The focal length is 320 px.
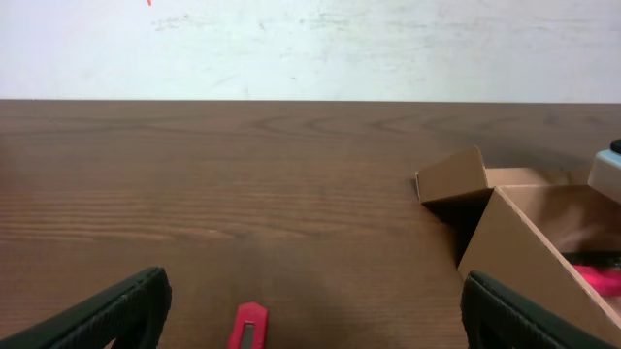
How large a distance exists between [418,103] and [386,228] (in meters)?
0.36

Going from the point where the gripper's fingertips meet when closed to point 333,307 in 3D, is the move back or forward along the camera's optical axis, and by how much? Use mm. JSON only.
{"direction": "forward", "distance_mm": 170}

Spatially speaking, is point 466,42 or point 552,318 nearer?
point 552,318

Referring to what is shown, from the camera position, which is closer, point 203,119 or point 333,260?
point 333,260

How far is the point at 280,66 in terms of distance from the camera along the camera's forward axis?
0.56 meters

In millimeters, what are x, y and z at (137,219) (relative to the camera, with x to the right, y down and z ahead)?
(-191, 48, 338)

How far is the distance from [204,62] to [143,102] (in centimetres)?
13.9

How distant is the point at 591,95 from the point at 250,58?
683 millimetres

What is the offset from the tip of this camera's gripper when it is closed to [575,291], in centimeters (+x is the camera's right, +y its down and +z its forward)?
(14.5, 3.0, 7.7)

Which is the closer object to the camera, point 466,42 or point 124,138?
point 124,138

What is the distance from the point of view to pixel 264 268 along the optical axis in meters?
0.29

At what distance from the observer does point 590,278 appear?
0.27 m

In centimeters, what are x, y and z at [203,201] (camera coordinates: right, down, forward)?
(-12.9, 3.0, 36.6)

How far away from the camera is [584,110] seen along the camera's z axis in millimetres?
626

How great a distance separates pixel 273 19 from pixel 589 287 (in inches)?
20.19

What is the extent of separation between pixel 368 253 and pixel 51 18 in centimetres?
60.4

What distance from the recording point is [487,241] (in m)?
0.25

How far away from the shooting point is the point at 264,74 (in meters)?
0.56

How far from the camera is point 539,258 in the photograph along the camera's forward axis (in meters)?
0.20

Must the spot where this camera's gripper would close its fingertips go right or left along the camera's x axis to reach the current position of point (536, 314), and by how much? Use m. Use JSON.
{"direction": "right", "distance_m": 0.049}

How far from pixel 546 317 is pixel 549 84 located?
2.358ft

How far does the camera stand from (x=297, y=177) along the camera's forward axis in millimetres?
407

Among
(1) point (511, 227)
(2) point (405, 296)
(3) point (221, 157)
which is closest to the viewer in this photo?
(1) point (511, 227)

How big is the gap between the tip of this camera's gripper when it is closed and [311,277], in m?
0.20

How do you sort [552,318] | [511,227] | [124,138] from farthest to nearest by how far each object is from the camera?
1. [124,138]
2. [511,227]
3. [552,318]

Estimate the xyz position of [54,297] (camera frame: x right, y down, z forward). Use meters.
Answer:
(-0.218, 0.102, 0.262)

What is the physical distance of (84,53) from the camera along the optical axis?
530 mm
